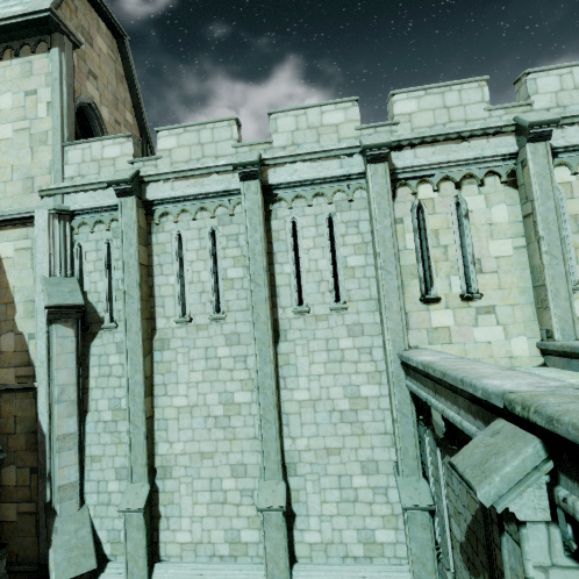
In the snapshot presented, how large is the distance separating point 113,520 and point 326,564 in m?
5.44

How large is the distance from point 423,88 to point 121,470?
1257 centimetres

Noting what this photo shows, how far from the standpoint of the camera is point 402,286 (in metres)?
9.57

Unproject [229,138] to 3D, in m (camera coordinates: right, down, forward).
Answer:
(-1.65, -4.10, 10.10)

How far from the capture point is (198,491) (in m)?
9.24

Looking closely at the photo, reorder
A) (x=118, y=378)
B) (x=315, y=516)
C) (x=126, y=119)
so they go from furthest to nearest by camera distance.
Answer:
(x=126, y=119) > (x=118, y=378) > (x=315, y=516)

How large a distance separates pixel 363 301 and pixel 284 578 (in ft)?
21.8

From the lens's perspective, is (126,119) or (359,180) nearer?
(359,180)

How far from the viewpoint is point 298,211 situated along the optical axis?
32.7ft

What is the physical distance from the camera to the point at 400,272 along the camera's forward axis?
31.5 ft

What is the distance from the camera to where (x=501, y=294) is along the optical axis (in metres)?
9.33

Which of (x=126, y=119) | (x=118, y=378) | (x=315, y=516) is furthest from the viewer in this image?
(x=126, y=119)

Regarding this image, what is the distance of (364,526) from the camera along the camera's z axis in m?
8.76

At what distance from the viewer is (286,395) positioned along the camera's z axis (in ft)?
30.9

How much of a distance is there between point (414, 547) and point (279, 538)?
9.67 feet

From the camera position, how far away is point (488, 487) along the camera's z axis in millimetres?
3163

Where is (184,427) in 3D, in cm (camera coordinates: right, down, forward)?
(-275, 359, 953)

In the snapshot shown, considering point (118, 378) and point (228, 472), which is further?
point (118, 378)

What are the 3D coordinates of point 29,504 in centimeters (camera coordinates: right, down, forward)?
(-708, 584, 973)

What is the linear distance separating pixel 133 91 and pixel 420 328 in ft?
49.2

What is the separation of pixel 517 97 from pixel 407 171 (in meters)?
3.50

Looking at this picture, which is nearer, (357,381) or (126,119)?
(357,381)

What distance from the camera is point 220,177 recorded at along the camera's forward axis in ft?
32.9
